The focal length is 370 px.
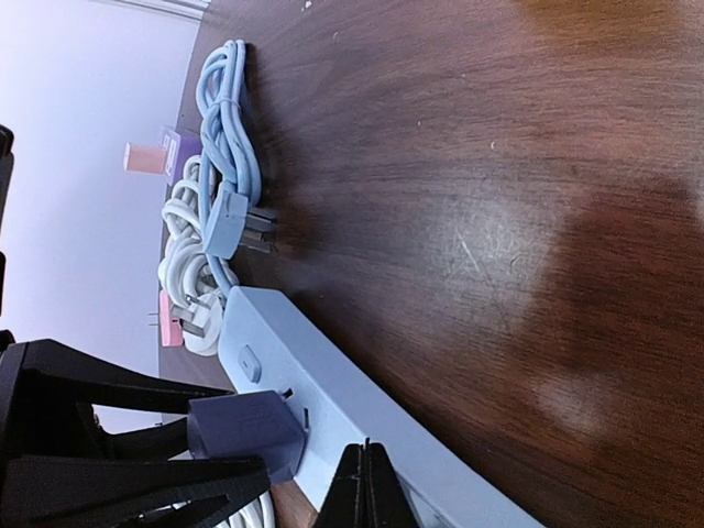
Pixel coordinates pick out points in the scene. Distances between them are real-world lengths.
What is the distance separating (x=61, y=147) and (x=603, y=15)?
607 mm

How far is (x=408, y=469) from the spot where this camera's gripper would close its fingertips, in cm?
1.3

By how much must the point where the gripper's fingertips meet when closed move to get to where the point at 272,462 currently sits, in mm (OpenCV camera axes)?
(-30, 12, 16)

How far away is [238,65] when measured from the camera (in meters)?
0.24

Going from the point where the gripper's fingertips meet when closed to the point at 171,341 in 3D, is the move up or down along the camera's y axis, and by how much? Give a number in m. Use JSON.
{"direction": "down", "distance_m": 0.031}

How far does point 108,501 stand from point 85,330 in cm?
52.8

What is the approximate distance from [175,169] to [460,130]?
0.917 ft

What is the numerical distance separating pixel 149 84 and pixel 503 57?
564 millimetres

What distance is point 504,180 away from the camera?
0.10 m

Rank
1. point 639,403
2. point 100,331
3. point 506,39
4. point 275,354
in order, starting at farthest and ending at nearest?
point 100,331
point 275,354
point 506,39
point 639,403

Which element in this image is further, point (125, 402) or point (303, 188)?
point (303, 188)

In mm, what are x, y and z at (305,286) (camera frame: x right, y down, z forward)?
(-25, 12, 179)

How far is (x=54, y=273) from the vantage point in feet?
1.38

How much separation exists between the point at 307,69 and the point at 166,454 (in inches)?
7.95

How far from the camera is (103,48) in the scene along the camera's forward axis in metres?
0.42

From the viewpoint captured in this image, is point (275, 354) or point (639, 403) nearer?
point (639, 403)

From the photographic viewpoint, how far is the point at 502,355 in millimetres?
99

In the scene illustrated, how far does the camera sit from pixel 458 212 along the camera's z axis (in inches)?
4.45

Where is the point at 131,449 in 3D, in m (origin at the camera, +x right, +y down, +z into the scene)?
(-0.090, 0.075, 0.116)

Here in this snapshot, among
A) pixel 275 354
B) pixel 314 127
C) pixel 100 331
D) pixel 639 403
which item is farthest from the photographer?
pixel 100 331

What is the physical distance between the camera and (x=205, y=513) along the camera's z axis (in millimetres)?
94

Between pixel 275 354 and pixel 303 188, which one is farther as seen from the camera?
pixel 303 188

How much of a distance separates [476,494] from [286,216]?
15.8 centimetres

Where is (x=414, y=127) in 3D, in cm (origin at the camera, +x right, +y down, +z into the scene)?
(2.0, -4.9, 12.8)

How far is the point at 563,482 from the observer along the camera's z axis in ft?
0.26

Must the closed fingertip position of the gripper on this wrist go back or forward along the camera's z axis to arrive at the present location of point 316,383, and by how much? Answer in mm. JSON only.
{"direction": "forward", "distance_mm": 27}

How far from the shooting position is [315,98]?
0.18 metres
